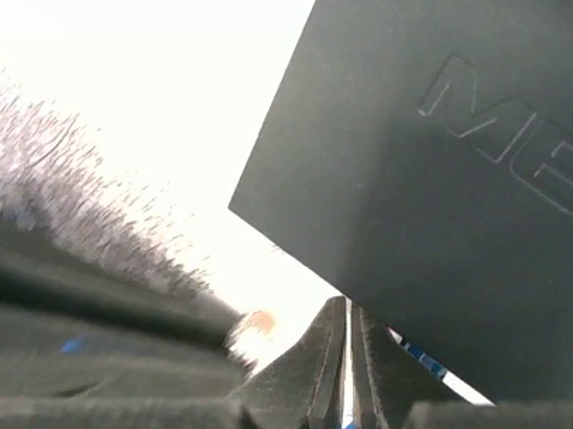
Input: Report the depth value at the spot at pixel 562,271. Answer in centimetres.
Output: About 10 cm.
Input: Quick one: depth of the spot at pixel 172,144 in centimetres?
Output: About 16 cm.
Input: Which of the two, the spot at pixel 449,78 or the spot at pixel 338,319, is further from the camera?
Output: The spot at pixel 338,319.
